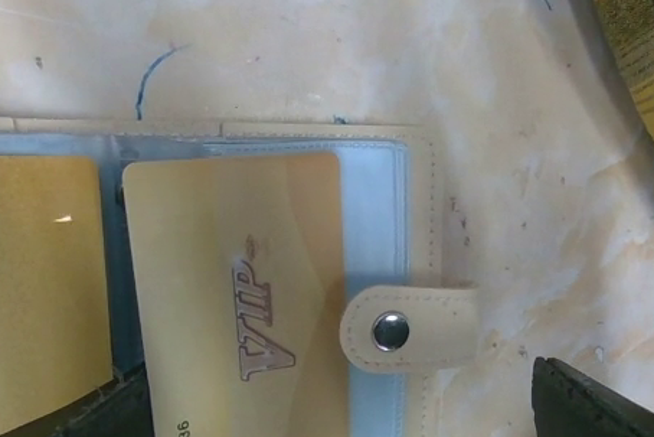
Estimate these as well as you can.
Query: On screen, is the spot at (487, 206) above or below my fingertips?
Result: In the frame, the spot at (487, 206) is above the fingertips.
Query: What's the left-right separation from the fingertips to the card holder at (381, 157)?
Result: 0.8 centimetres right, approximately.
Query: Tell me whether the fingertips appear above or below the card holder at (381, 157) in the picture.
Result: In the picture, the fingertips are below the card holder at (381, 157).
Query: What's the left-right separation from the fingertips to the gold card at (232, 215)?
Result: 2.6 centimetres left, approximately.
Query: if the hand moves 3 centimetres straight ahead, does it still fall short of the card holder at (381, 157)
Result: yep
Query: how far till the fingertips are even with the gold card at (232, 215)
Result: Roughly 2.0 centimetres ahead of the tips.
